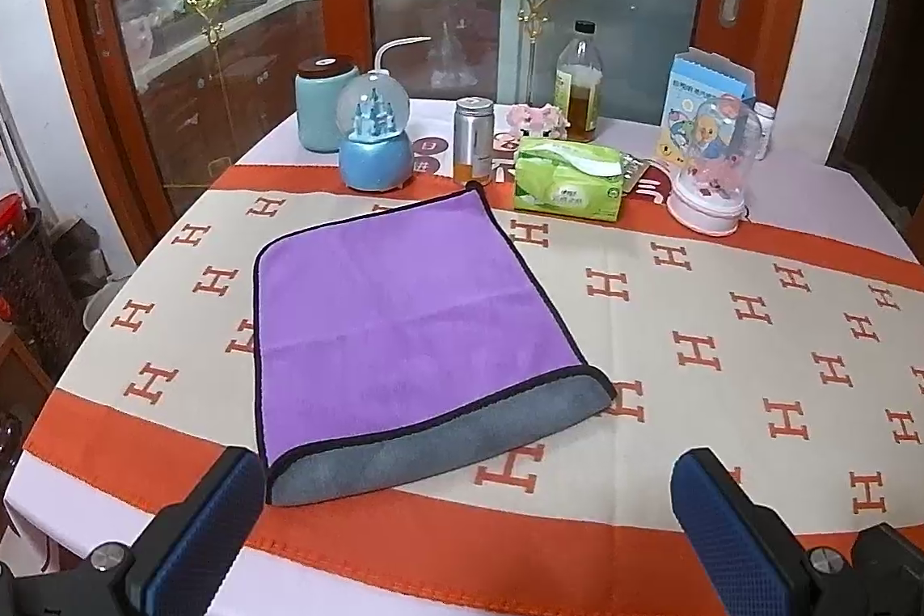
1. From where this photo was taken, how far away is the pink dome toy located at <710, 170>, in cm? Round it.
Around 56 cm.
2. From where this photo was taken, how far away is the bottle located at <579, 86>, in cm? Round it.
Around 70 cm.
3. From where this photo was taken, how far away is the blue snow globe located at <371, 140>, in cm? Round it.
Around 60 cm.
4. From where this photo was taken, how far away is the metal can located at <471, 140>, in cm? Round it.
Around 61 cm.
5. From where this photo was taken, how far away is the green tissue pack located at <567, 182>, in cm? Round it.
Around 57 cm.
6. From where this photo was taken, how far away is the table located at <791, 348>, in cm? Round it.
Around 46 cm.
7. For my lab report, what is the width of the green tissue pack located at <567, 182>, in cm? Round it.
Around 13 cm.
8. Any idea how wide the purple towel located at <402, 324> is, in cm? Round it.
Around 30 cm.
